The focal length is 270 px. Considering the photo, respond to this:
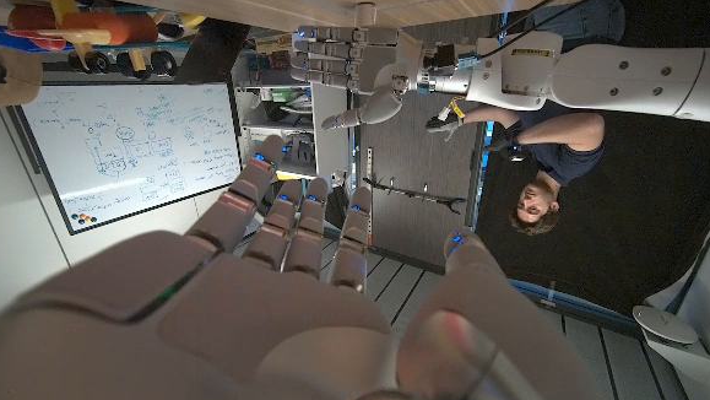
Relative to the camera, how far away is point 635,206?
1459mm

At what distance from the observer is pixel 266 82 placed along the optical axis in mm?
2125

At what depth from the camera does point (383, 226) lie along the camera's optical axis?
2313mm

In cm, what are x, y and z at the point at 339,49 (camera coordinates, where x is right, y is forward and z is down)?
(-2.5, 42.4, -21.3)

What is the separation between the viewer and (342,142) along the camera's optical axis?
6.899 ft

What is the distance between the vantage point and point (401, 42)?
0.394 m

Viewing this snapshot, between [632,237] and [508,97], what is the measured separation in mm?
1769

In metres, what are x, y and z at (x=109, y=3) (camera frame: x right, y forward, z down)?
(-0.527, 0.595, -0.390)

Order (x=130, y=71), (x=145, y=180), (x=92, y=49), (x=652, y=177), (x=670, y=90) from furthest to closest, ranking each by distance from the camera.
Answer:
(x=145, y=180), (x=652, y=177), (x=130, y=71), (x=92, y=49), (x=670, y=90)

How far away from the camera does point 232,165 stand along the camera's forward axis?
7.153 feet

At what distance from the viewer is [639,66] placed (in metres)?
0.305

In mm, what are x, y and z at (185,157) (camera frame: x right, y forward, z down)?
(-1185, 1912, -271)

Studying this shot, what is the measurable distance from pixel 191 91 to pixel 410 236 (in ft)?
6.138

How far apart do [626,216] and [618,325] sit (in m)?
0.664

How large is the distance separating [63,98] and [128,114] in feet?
0.873

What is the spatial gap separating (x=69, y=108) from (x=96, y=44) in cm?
130.0

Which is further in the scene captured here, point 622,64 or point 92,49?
point 92,49

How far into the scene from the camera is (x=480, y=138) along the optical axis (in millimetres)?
1729

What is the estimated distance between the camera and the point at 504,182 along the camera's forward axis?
174.0cm

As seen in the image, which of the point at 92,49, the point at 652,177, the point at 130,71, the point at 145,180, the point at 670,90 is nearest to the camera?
the point at 670,90

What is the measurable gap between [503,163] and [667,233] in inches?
33.47

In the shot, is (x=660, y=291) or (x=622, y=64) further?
(x=660, y=291)

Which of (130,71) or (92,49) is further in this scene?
(130,71)
